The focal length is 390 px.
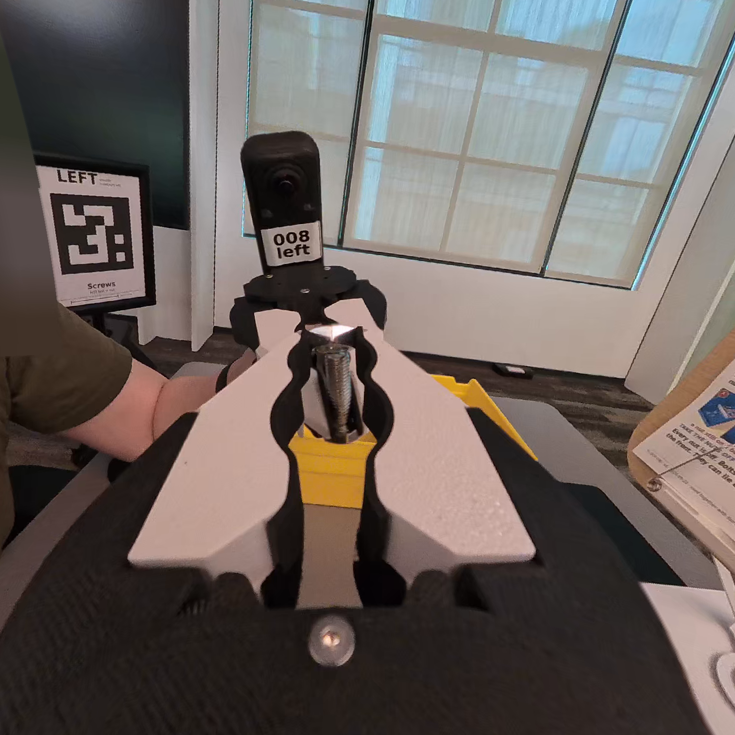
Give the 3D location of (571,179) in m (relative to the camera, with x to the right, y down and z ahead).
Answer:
(1.409, -1.314, 2.864)

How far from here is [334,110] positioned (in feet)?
8.47

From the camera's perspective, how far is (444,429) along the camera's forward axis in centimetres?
9.1

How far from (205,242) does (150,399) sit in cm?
243.4

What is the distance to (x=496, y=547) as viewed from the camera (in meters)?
0.07

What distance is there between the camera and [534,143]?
2762mm

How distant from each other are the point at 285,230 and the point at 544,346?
331.9 cm

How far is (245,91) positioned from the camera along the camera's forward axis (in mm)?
2438

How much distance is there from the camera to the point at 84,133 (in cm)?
119.4

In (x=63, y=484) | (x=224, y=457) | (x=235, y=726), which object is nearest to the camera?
(x=235, y=726)

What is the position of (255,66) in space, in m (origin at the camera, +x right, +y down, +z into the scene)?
(-0.725, -1.920, 2.450)

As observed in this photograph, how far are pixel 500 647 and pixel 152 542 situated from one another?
2.14 inches

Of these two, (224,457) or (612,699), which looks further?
(224,457)

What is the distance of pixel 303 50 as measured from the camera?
2445 millimetres

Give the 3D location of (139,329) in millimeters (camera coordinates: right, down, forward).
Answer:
(-1529, -249, 2498)

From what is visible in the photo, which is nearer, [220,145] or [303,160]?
[303,160]

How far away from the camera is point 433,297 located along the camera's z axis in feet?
9.94

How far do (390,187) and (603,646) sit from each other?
302.9 cm

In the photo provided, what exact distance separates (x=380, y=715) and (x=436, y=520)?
3.1 cm

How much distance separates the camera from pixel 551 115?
2706mm

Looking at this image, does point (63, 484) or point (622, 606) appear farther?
point (63, 484)

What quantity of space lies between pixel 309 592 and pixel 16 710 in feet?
1.18

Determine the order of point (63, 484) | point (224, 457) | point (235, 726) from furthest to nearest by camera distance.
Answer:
point (63, 484) → point (224, 457) → point (235, 726)
